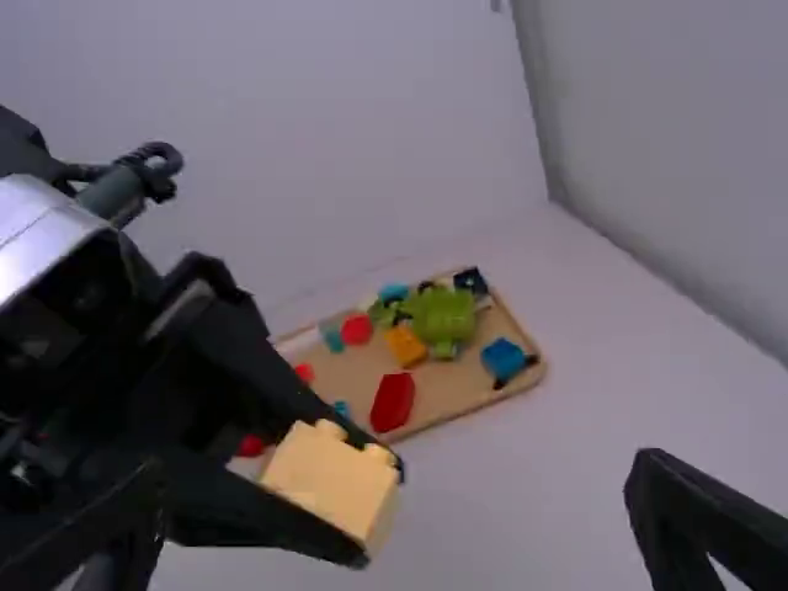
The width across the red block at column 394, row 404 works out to 4 centimetres.
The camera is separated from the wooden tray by 50 centimetres.
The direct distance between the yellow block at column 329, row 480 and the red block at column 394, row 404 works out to 35 centimetres.
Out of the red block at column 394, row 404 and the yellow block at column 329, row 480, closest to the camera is the yellow block.
